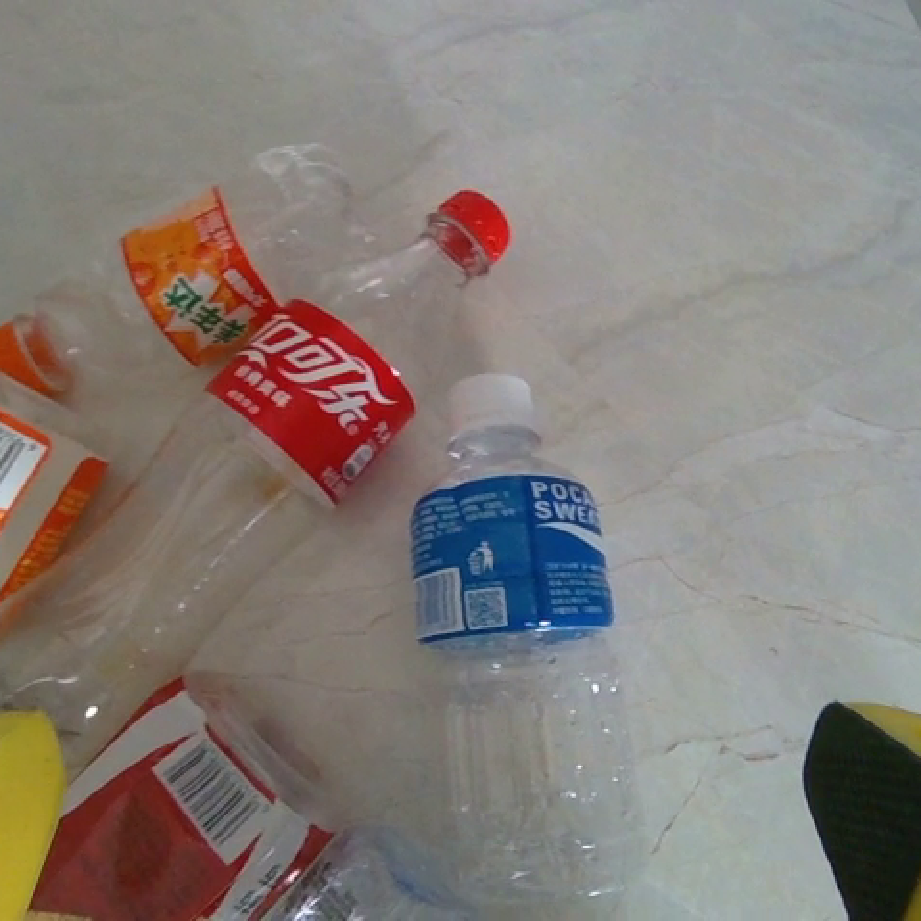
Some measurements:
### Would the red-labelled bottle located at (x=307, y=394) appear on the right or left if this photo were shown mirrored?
right

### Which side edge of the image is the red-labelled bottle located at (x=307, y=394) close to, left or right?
left

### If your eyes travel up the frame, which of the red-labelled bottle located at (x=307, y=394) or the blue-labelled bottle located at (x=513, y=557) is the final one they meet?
the red-labelled bottle

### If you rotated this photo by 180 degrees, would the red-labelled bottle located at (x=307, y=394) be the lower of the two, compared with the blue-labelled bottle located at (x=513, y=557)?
yes

